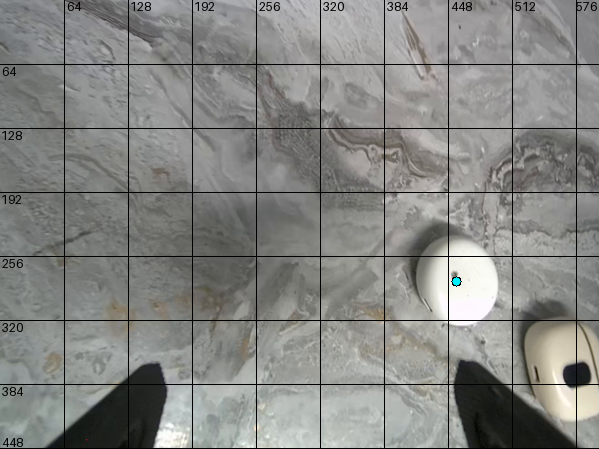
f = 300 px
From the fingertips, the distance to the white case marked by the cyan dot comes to 117 mm.
